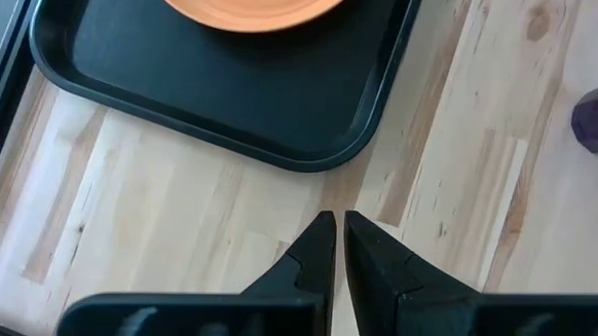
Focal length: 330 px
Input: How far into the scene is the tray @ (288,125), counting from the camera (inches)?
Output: 12.6
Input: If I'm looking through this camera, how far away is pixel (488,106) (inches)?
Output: 11.9
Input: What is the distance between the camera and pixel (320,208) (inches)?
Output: 12.3
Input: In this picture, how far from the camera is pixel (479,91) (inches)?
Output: 12.0
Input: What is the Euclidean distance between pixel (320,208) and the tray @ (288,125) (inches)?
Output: 3.3
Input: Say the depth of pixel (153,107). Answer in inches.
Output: 12.9
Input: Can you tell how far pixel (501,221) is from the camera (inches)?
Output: 11.5
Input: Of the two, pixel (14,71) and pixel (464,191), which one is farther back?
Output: pixel (14,71)
